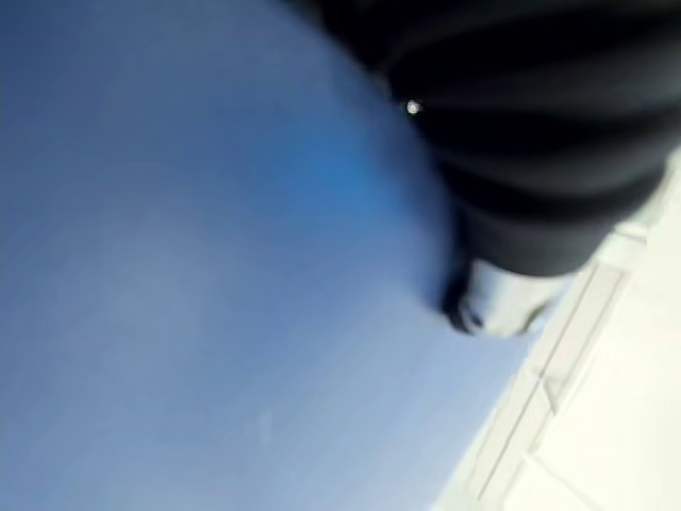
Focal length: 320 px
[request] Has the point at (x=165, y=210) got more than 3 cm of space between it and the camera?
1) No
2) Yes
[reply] 2)
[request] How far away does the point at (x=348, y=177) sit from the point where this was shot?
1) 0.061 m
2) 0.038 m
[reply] 1)
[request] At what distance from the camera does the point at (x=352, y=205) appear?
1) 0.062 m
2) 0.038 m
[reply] 1)
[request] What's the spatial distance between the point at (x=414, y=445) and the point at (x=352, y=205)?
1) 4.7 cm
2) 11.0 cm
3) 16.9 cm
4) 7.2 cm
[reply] 2)
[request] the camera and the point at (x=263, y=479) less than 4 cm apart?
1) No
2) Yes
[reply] 1)
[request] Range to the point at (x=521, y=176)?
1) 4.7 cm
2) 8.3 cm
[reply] 1)
